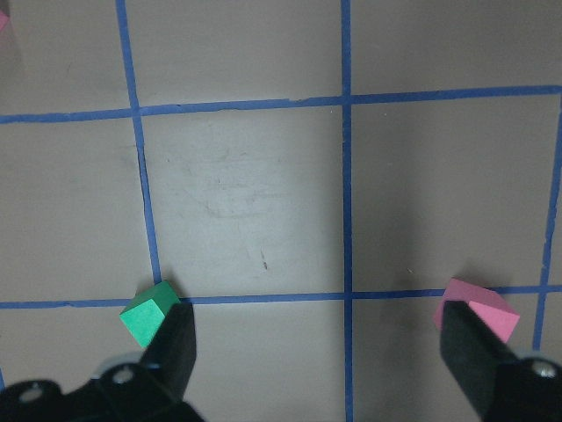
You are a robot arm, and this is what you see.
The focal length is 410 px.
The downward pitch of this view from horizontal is 75°.
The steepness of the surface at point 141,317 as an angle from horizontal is 2°.
